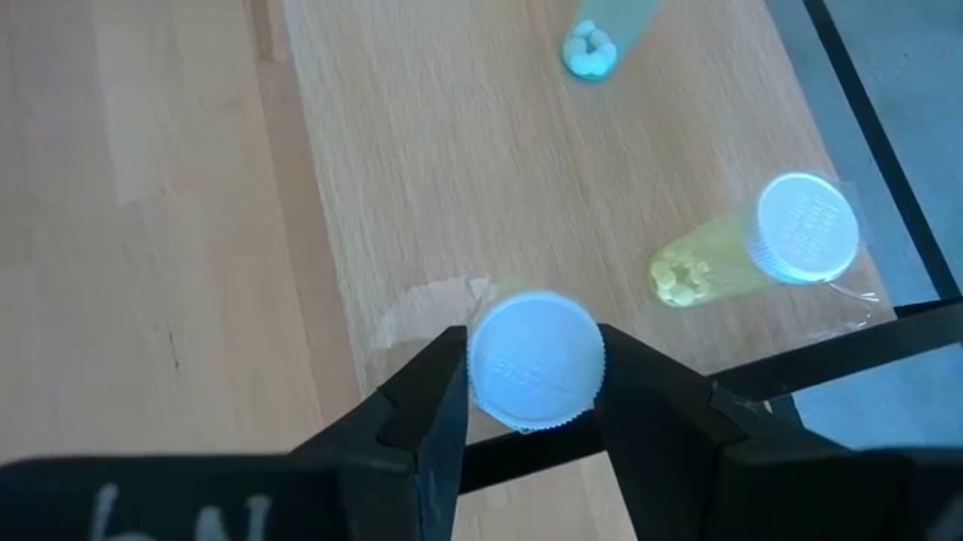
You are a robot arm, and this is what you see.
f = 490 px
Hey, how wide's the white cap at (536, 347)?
approximately 2.6 cm
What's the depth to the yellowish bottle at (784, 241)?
approximately 11.3 cm
